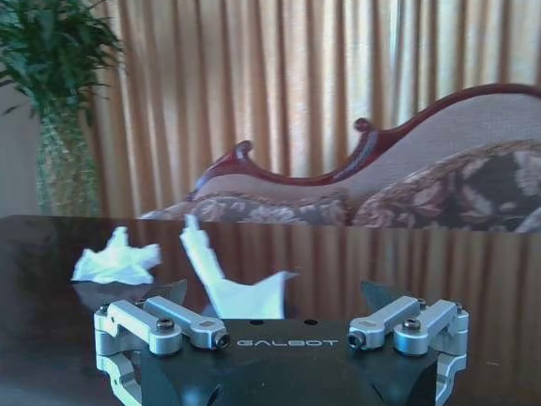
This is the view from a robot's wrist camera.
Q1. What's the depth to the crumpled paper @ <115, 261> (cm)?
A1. About 36.8cm.

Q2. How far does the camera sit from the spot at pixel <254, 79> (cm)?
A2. Maybe 226.8cm.

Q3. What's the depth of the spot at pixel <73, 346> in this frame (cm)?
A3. Looks like 27.5cm.

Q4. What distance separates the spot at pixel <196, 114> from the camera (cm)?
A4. The depth is 242.9cm.

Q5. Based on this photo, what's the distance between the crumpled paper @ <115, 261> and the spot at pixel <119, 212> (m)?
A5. roughly 2.480m

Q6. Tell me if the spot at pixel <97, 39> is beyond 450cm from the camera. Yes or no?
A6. no

